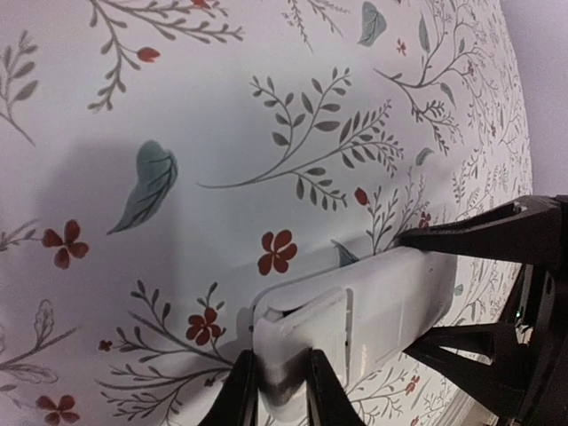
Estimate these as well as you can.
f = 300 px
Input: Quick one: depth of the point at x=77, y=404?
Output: Its depth is about 66mm.
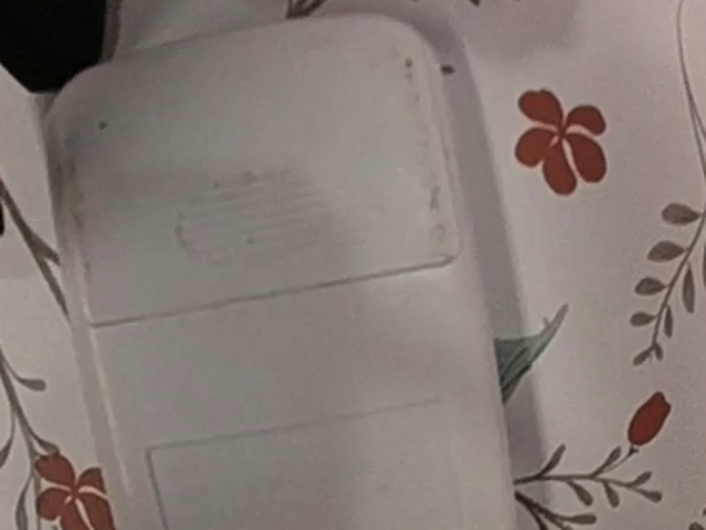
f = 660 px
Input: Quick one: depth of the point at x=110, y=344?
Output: Its depth is about 78mm.
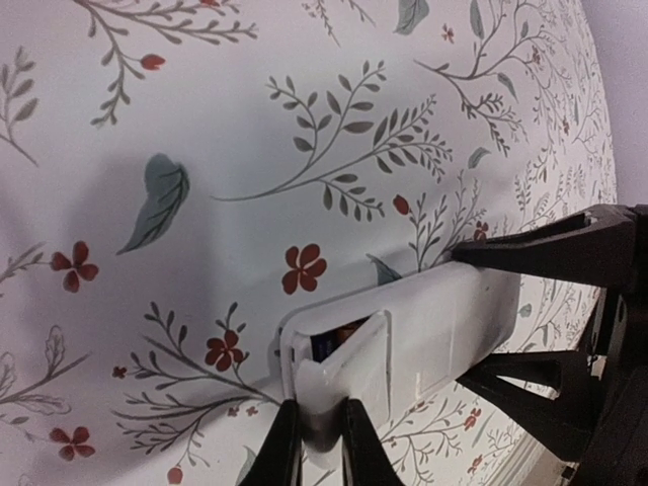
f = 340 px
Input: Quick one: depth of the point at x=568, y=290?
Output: Its depth is about 272mm.
